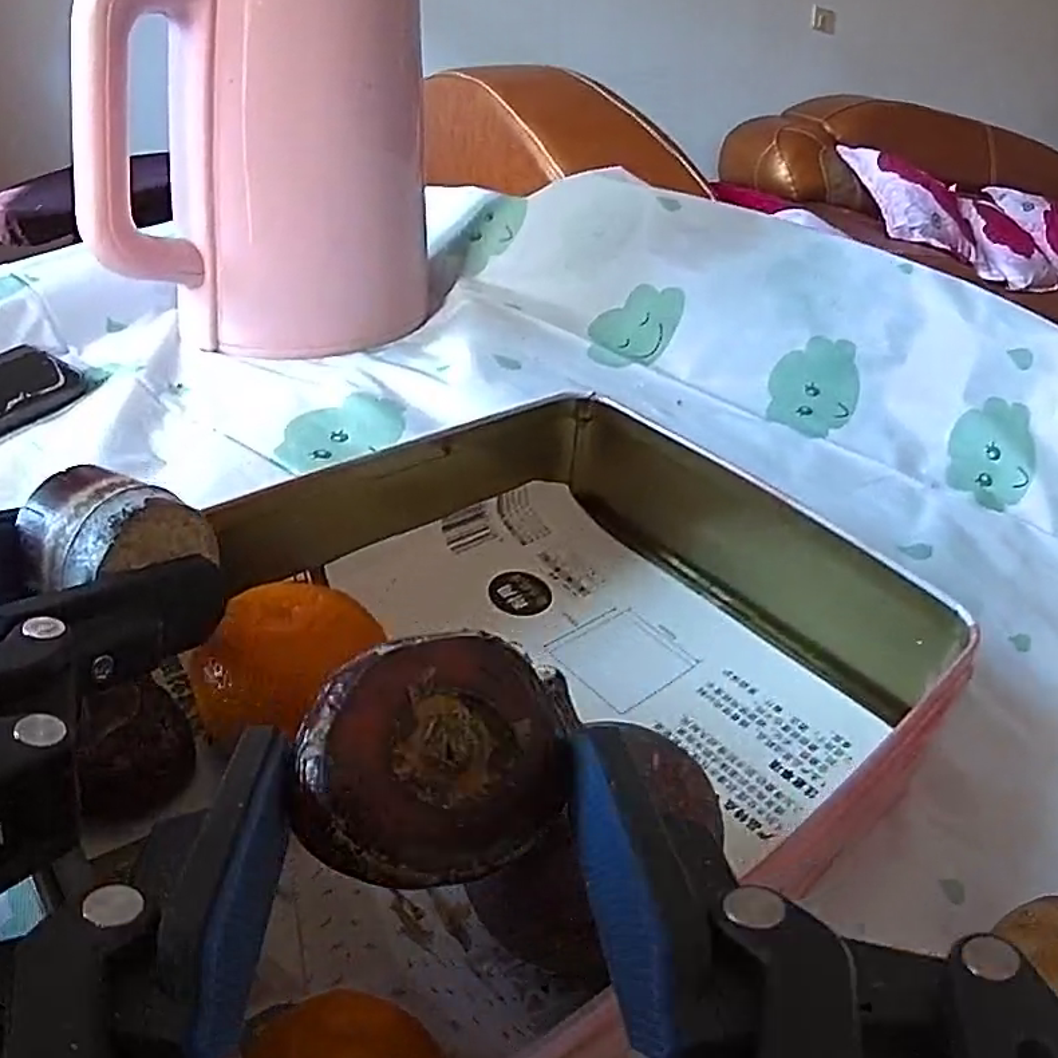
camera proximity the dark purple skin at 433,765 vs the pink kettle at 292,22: dark purple skin
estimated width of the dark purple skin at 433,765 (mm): 38
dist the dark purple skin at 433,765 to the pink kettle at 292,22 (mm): 333
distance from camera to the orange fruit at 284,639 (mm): 177
